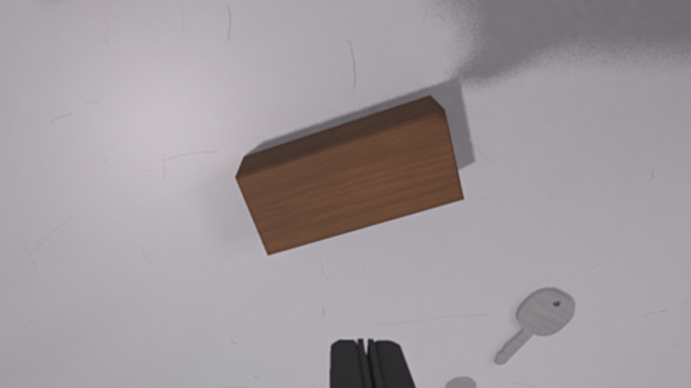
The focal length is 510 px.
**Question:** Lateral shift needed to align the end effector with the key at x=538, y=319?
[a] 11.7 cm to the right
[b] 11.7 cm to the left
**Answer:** a

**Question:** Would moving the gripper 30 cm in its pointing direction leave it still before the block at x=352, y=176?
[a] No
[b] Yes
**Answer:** a

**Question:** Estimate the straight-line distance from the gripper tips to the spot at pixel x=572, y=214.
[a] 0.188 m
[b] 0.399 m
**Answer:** a

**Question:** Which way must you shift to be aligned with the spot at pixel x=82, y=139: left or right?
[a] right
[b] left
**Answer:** b

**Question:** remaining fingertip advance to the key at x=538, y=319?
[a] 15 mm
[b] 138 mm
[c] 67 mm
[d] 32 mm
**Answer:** b

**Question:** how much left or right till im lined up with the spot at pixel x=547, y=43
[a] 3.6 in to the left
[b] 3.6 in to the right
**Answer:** b

